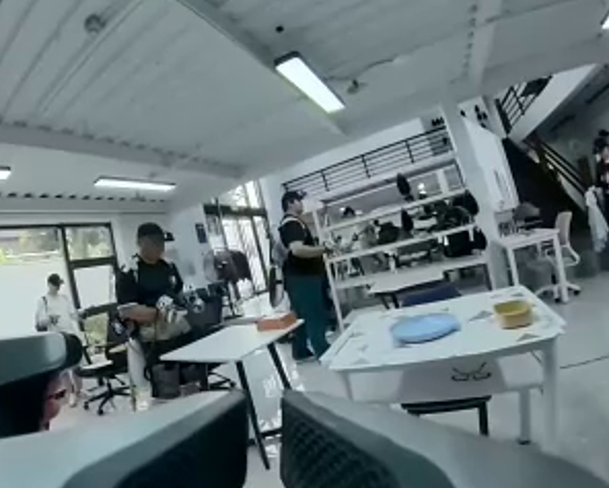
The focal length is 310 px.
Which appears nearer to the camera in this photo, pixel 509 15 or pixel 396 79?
pixel 509 15

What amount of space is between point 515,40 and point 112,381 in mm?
6137

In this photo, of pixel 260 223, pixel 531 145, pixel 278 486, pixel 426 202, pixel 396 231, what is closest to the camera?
pixel 278 486

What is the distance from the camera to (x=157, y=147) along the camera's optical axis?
11.415 ft

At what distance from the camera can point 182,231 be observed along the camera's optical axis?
485.2 centimetres

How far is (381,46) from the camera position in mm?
2707

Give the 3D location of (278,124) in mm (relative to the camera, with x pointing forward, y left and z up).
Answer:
(3803, 306, 1523)

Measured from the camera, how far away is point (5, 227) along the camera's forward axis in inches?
126.52

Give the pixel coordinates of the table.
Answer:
[492,353]

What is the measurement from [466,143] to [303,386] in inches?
137.59

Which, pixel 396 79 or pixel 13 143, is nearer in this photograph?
pixel 13 143

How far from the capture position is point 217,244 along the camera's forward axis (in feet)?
15.812

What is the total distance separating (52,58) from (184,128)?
1.720 metres

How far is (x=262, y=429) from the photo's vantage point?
6.659 feet

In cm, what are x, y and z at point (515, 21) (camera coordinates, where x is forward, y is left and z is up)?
(252.6, -222.8, 224.4)

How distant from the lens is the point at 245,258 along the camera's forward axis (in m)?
5.096

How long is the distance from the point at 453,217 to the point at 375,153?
2.698m

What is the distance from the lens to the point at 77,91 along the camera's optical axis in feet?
6.544
